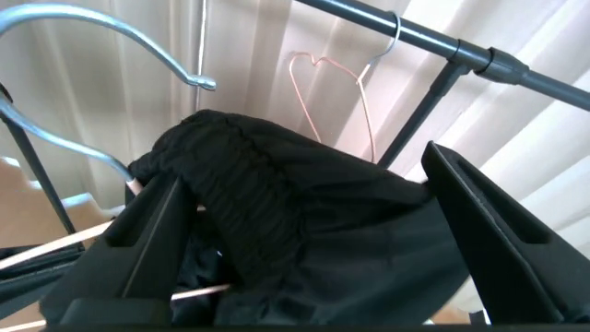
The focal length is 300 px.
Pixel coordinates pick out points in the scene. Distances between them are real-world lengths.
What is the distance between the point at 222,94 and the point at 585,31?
72.0cm

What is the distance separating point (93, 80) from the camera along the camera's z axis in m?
0.75

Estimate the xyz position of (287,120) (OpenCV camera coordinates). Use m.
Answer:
(-0.015, -0.125, 0.789)

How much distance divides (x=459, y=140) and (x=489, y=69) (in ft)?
1.46

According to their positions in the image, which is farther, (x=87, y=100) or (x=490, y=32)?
(x=87, y=100)

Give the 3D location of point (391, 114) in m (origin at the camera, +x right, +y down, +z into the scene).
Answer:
(0.240, -0.129, 0.725)

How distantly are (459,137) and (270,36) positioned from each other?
0.51 metres

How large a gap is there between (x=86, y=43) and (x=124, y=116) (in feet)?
0.73

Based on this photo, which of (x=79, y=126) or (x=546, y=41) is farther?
(x=79, y=126)

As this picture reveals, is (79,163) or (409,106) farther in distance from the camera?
(79,163)

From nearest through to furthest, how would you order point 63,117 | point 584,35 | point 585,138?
point 584,35, point 585,138, point 63,117

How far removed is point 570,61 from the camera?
1.805 ft

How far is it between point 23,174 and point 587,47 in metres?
1.72

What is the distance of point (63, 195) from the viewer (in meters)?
1.23

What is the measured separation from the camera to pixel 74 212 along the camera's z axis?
1198 mm

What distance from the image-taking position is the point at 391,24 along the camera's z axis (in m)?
0.33

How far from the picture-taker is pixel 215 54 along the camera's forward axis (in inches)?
25.62

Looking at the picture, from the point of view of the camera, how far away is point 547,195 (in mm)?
801

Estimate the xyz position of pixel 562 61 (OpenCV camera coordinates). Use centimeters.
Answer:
(50.9, -20.1, 55.3)

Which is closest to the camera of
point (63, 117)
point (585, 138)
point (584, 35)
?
point (584, 35)

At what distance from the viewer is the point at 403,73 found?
0.63 m

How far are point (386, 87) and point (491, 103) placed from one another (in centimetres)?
22.8

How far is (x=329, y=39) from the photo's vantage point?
23.28 inches
